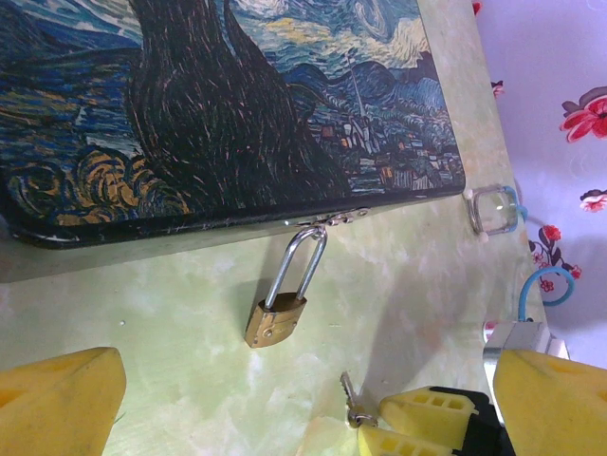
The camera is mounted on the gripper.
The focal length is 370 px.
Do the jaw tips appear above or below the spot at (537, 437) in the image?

Above

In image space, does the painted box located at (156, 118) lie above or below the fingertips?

Above

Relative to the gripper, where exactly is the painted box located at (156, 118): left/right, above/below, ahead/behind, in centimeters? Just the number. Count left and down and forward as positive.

[4.0, -5.0, 2.9]

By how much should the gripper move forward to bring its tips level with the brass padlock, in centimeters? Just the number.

7.3

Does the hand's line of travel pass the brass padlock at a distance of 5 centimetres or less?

No

